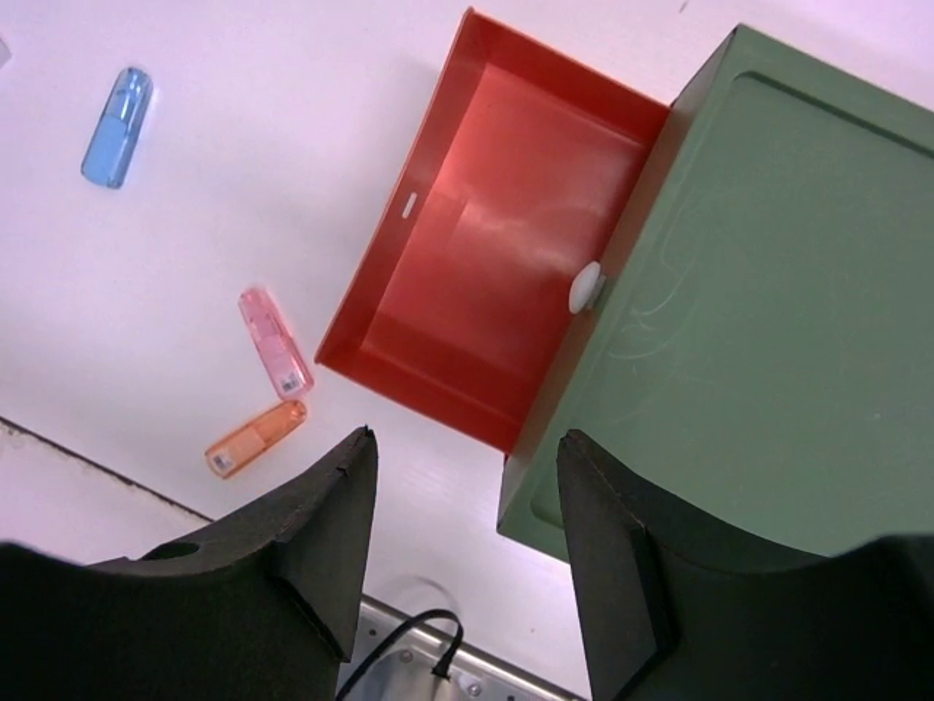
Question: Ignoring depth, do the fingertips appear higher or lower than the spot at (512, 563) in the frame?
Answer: higher

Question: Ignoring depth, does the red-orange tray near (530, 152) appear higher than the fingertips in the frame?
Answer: yes

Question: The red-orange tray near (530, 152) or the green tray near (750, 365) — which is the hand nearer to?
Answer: the green tray

